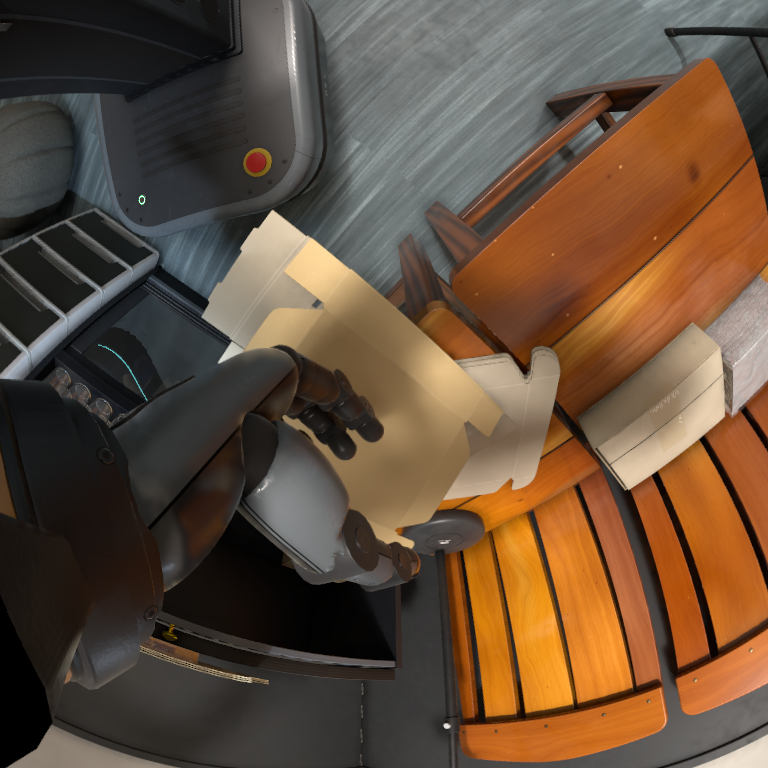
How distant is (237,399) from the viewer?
82 millimetres

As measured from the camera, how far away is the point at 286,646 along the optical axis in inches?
27.06

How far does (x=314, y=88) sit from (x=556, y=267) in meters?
0.45

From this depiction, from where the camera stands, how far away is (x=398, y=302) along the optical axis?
565 millimetres

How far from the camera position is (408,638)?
2.522 feet

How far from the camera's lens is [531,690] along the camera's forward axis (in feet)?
1.28

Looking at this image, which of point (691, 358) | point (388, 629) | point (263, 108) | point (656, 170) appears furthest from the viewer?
point (388, 629)

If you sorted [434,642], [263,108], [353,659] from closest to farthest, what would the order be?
1. [263,108]
2. [353,659]
3. [434,642]

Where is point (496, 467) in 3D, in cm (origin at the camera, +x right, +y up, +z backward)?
(18.3, -13.6, -50.4)

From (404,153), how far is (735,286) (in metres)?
0.68

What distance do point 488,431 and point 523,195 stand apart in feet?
1.92

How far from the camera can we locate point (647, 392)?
1.175 feet

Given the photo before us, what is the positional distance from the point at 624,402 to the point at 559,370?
0.415 ft

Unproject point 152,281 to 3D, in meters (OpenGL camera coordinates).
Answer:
(-0.601, 0.266, -0.683)

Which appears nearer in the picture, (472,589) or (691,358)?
(691,358)

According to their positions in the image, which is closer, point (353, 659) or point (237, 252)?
point (353, 659)

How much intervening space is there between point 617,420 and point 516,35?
31.96 inches

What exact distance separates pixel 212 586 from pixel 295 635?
10.88 inches

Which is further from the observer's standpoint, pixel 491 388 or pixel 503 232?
pixel 491 388

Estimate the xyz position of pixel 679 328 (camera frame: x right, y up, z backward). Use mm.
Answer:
(429, 81, -339)

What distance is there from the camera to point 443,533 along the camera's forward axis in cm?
60.4

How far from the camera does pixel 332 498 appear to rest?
0.09m

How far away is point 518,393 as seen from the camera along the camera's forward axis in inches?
15.98
